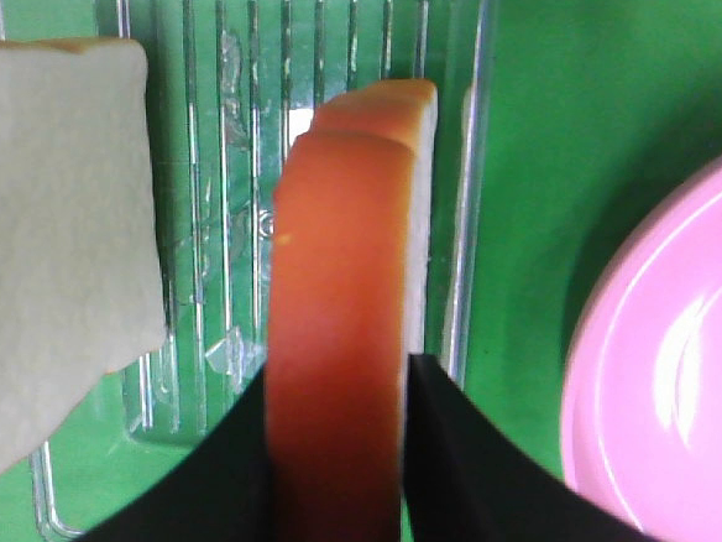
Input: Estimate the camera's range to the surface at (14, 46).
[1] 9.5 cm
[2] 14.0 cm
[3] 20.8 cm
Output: 2
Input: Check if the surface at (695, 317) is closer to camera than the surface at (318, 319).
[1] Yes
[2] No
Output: 2
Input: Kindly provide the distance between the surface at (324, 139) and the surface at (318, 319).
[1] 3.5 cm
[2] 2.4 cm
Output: 2
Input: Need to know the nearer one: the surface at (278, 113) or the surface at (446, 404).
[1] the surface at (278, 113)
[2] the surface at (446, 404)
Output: 2
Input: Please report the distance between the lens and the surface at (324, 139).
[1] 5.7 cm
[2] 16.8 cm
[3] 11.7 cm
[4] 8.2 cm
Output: 4
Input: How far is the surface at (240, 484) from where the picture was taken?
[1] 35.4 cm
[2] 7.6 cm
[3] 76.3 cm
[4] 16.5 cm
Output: 2
